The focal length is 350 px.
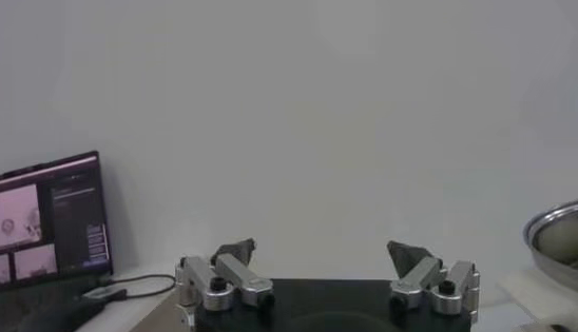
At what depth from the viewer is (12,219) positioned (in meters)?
0.727

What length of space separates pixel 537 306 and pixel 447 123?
398mm

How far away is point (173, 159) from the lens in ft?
2.301

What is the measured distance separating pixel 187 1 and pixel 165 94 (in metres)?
0.184

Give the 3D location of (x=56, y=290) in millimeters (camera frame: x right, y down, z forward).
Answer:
(-434, 233, 673)

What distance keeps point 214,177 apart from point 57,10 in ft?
1.532

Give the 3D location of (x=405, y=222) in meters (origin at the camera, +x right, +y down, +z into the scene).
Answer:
(0.218, 0.106, 0.638)

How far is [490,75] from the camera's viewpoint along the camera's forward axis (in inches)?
23.45

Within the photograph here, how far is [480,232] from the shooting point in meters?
0.618

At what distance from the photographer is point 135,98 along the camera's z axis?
70.5 cm

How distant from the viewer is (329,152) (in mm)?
651

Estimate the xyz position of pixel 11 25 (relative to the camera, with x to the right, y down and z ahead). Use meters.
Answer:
(-0.568, -0.287, 0.737)

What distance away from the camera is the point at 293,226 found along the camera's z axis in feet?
2.203

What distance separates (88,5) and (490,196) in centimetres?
86.2

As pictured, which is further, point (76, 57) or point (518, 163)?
point (76, 57)

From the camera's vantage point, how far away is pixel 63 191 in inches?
27.81

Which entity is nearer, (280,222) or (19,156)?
(280,222)

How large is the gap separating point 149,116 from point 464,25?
0.620 metres

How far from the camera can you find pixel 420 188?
2.063 ft

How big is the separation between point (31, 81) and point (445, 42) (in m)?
0.826

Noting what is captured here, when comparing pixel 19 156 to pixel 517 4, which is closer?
pixel 517 4
